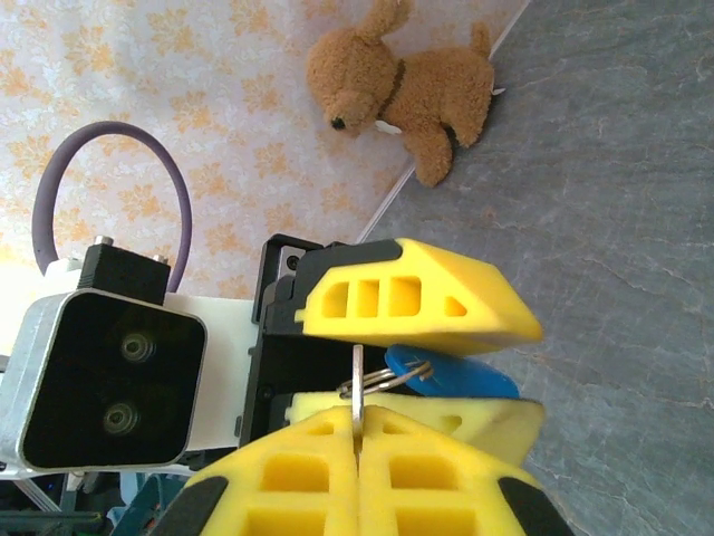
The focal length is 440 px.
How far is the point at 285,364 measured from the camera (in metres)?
0.144

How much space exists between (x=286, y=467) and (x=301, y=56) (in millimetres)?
601

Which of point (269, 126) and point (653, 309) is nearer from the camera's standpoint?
point (653, 309)

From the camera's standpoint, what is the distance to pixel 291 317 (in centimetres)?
13.3

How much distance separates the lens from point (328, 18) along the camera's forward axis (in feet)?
1.874

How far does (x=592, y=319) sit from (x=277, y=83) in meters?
0.479

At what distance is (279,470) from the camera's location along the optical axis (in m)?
0.072

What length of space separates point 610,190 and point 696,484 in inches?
9.65

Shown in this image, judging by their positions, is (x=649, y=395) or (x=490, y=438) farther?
(x=649, y=395)

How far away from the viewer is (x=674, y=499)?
292 mm

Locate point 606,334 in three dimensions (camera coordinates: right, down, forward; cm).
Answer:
(20.4, 5.8, 36.1)

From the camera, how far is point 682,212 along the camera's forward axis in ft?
1.157

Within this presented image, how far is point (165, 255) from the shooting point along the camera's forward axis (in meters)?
0.642

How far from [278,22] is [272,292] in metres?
0.517

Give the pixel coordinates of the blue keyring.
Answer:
(463, 374)

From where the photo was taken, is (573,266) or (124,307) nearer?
(124,307)

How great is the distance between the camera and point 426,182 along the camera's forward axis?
0.584 metres

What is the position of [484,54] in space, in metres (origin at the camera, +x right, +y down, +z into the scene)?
(0.154, -0.262, 0.541)
